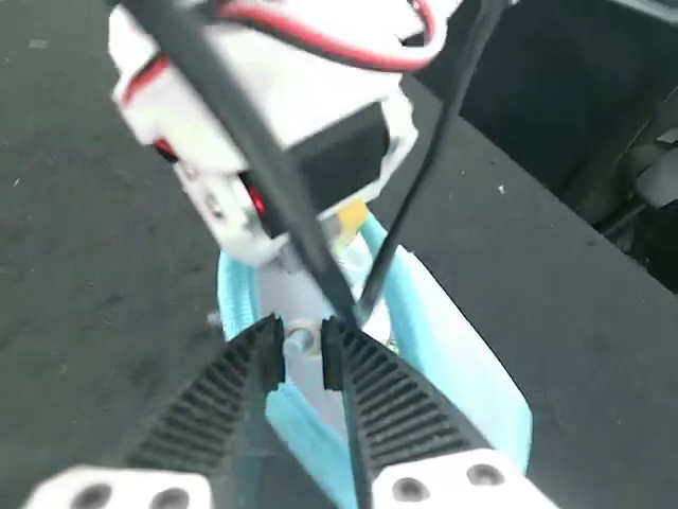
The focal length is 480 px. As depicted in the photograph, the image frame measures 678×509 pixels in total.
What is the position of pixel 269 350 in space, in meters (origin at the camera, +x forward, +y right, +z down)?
(0.119, -0.020, 0.024)

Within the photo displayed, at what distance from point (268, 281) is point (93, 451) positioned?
137 mm

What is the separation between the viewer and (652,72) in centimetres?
50.0

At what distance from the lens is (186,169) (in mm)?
93

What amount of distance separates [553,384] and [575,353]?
1.40 inches

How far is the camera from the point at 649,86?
1.690ft

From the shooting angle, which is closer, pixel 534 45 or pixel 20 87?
pixel 20 87

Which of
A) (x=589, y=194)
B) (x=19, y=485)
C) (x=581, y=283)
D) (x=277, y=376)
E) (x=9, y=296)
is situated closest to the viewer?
(x=277, y=376)

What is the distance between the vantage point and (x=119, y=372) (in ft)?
0.804

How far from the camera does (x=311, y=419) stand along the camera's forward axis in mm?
130

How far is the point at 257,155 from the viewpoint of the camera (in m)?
0.078

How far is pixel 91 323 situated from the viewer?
257 mm

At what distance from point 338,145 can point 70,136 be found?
31.7 centimetres

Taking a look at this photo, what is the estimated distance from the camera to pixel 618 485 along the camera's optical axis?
0.278 meters

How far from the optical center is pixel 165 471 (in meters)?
0.078

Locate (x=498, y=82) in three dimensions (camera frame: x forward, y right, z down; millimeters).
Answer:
(638, 197, -230)

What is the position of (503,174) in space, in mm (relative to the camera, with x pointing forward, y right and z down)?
(443, 142, -74)

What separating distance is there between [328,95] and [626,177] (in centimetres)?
83.4

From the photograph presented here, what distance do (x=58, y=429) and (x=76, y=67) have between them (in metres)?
0.290

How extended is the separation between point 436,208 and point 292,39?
326 millimetres

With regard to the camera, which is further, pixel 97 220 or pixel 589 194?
pixel 589 194

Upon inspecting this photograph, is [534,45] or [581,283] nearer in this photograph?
[581,283]

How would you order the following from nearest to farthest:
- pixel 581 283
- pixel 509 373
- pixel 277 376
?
pixel 277 376 → pixel 509 373 → pixel 581 283
